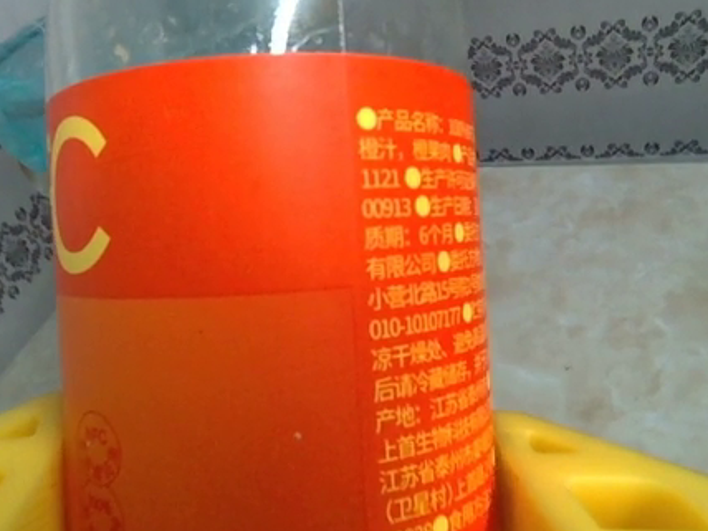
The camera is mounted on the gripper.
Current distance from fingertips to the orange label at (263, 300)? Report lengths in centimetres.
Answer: Something like 4.1 cm.
